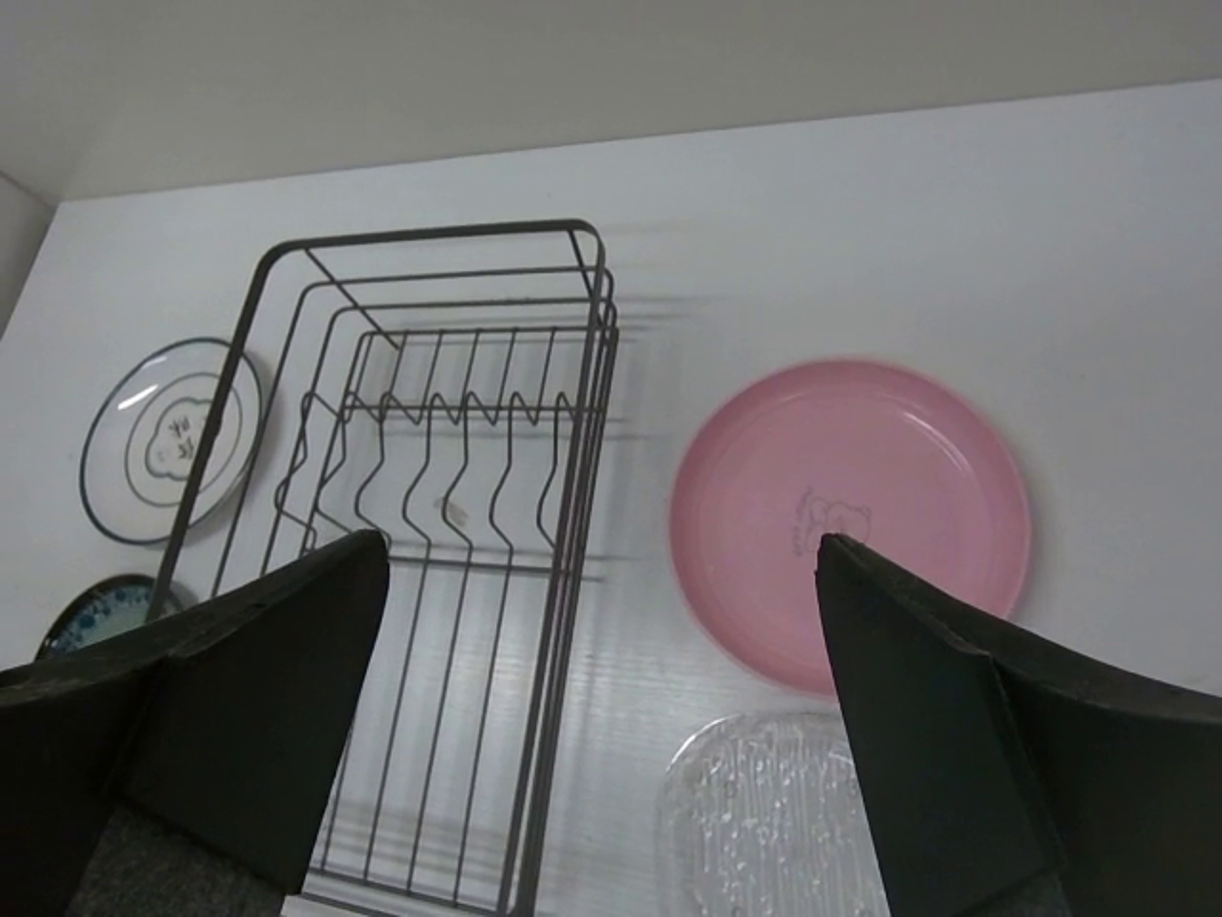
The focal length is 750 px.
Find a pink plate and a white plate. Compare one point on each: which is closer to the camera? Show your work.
Pink plate: pixel (863, 449), depth ~ 45.1 cm
White plate: pixel (146, 430), depth ~ 63.2 cm
Depths: 45.1 < 63.2
Closer: pink plate
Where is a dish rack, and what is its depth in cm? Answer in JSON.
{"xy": [440, 390], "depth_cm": 56.1}
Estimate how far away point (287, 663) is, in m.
0.11
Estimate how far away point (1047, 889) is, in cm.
7.1
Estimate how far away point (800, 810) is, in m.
0.40
